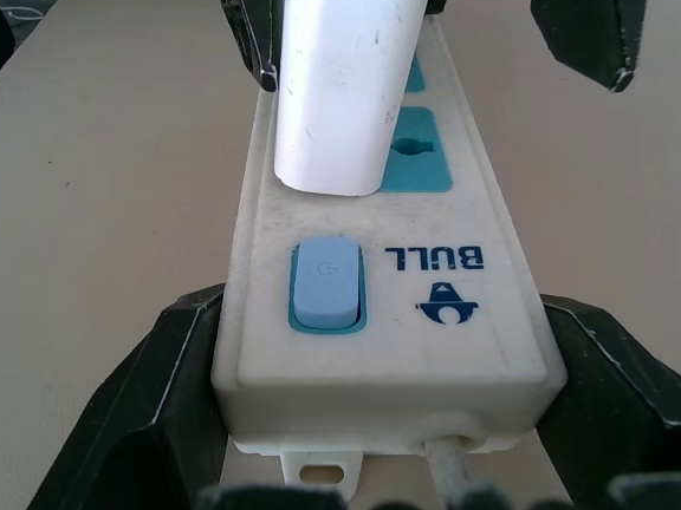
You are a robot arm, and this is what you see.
Question: How far back from the lens is the spot at pixel column 384, row 414? Use millimetres. Leave out the unit.
Answer: 74

Question: depth of the spot at pixel column 319, row 481
Use millimetres. Leave out the unit.
Answer: 92

Question: Give an estimate of the distance between the spot at pixel column 63, row 17 and the power strip at column 384, row 327. Use millimetres. Leave out the unit.
Answer: 227

